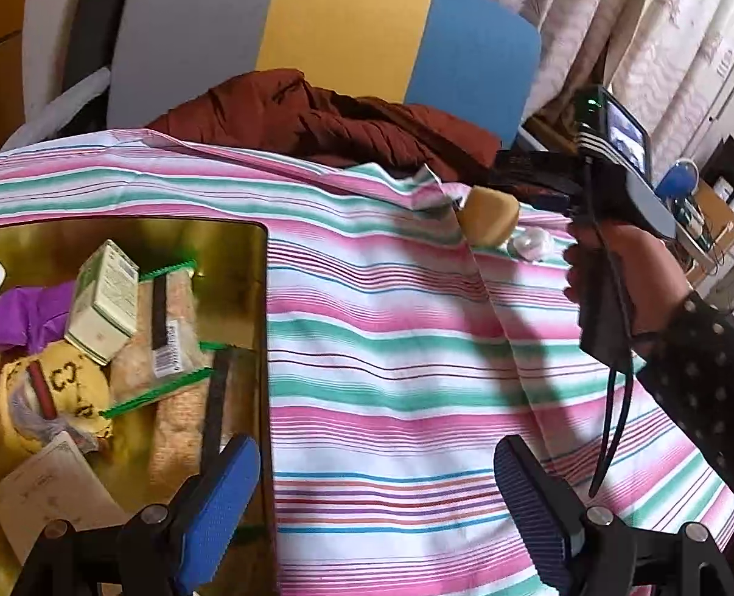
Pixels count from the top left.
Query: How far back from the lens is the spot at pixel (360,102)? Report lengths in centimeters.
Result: About 54.8cm.
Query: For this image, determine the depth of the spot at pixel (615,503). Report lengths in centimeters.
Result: It's about 21.0cm away.
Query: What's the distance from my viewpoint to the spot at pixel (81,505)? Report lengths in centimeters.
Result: About 9.2cm from the camera.
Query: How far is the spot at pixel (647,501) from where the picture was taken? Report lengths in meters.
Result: Maybe 0.218m.
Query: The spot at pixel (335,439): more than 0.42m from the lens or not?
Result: no
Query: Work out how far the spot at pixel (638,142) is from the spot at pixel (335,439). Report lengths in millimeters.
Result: It's about 314mm.
